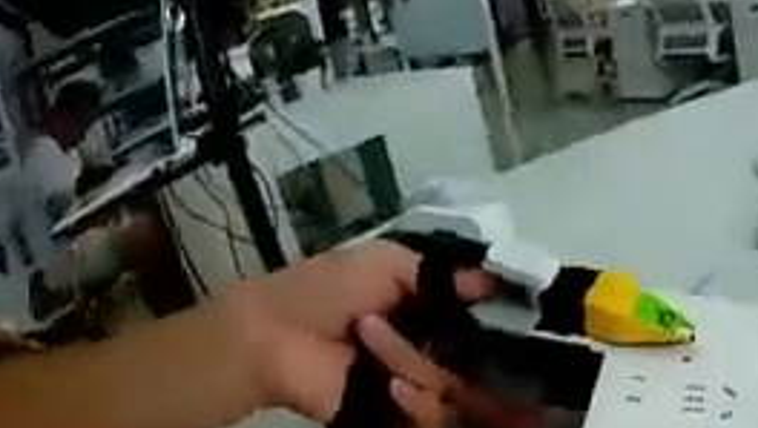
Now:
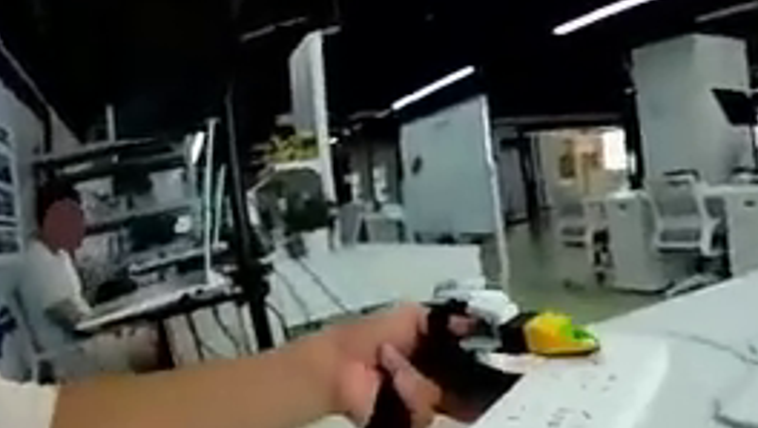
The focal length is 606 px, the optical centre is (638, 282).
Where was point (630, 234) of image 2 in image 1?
[633, 42]
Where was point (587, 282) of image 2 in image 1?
[592, 93]
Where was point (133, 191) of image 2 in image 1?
[120, 71]
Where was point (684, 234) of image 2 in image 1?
[689, 40]
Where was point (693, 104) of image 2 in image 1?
out of view
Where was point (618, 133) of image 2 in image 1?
out of view
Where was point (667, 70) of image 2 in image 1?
out of view
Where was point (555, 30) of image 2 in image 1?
out of view
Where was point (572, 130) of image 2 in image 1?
out of view
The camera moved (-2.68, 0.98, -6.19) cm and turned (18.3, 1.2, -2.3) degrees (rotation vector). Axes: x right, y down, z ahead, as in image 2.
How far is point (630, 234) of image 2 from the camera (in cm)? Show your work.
Match in image 1: (633, 42)
Lens distortion: too large to triangulate
Depth by eye ≈ 466.3 cm
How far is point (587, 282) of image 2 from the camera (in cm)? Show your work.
Match in image 1: (592, 93)
Lens distortion: small
Without the rotation = (592, 93) rotated by (-18.3, -1.2, 2.3) degrees = (585, 290)
Parallax in y = 290 − 282 = 8 px, too small to triangulate
Depth by eye ≈ 533.1 cm
